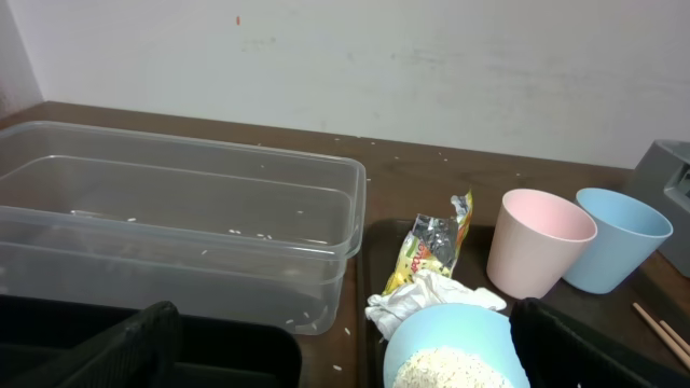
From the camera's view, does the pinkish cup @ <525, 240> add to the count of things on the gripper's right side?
Yes.
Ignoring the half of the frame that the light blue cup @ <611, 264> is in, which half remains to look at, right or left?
Left.
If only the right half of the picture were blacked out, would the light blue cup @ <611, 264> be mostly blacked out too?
Yes.
